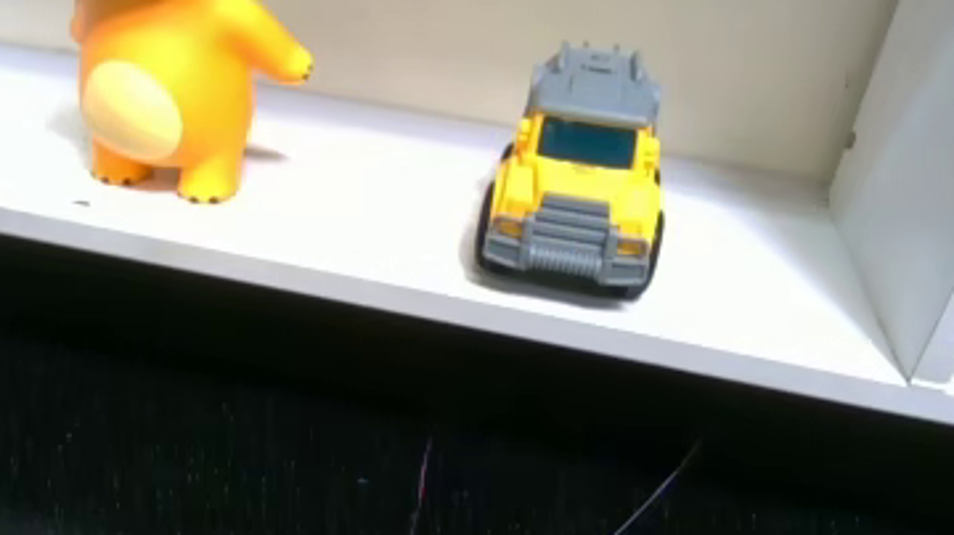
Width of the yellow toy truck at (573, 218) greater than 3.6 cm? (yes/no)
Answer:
yes
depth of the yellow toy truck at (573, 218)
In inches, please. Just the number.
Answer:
11
